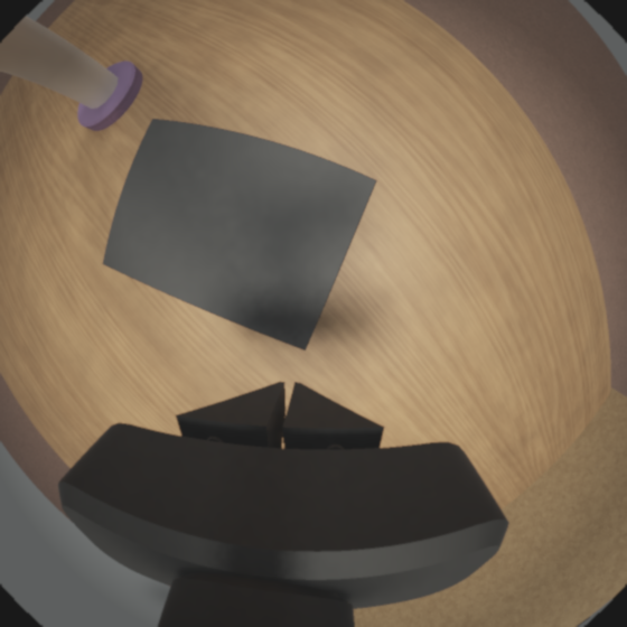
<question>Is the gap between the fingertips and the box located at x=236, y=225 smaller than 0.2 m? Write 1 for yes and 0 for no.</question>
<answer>1</answer>
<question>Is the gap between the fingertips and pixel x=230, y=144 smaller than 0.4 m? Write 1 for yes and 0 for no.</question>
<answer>1</answer>
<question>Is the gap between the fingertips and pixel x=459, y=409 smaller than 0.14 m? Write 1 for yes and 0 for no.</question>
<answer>0</answer>
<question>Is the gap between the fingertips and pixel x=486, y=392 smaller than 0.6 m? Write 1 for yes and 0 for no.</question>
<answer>1</answer>
